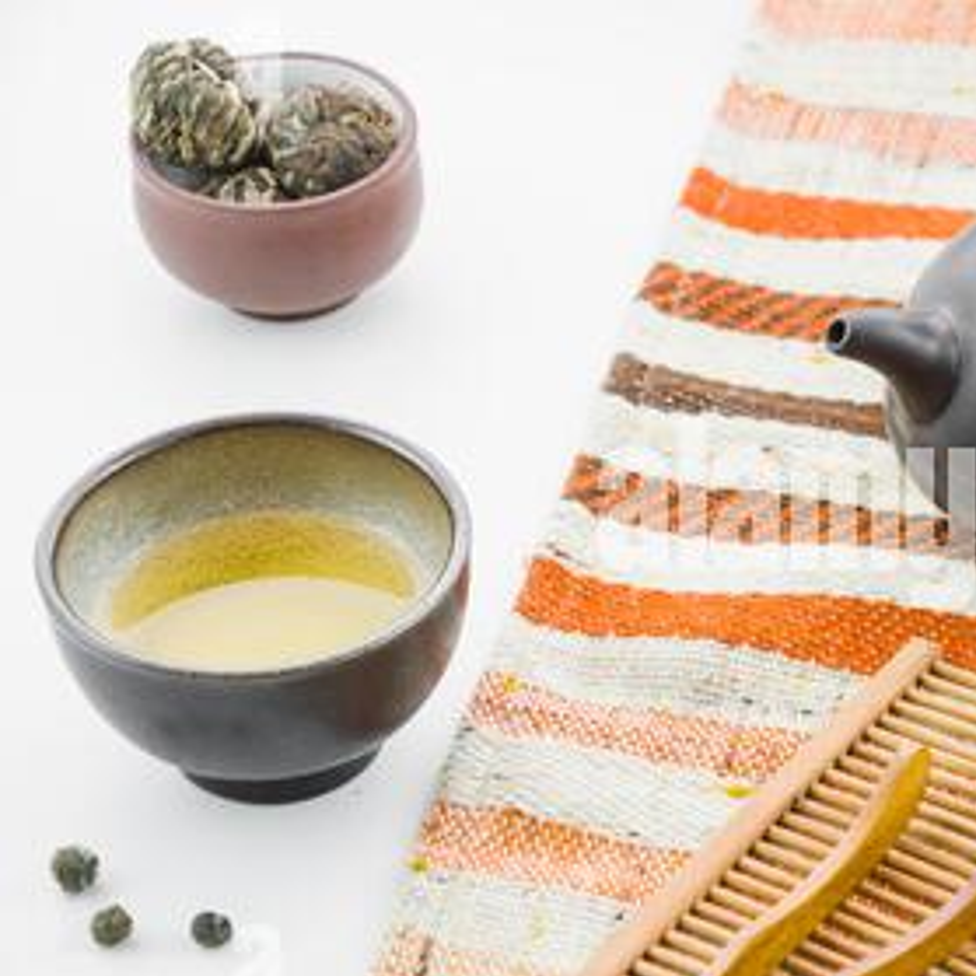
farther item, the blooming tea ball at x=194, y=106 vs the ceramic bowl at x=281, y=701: The blooming tea ball
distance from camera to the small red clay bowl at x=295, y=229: 90.1 centimetres
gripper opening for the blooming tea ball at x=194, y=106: 2.8 centimetres
